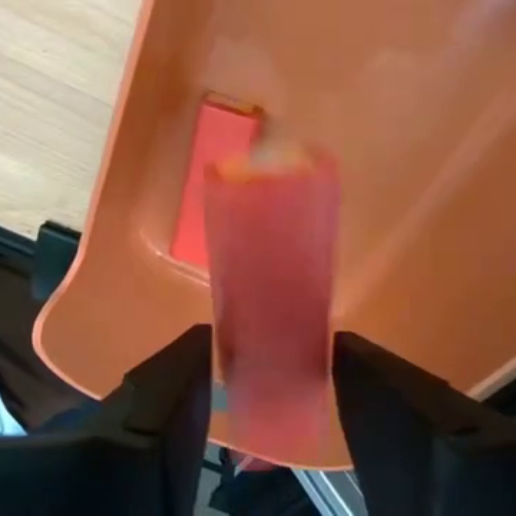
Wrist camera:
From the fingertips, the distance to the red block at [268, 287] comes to 1.9 centimeters.
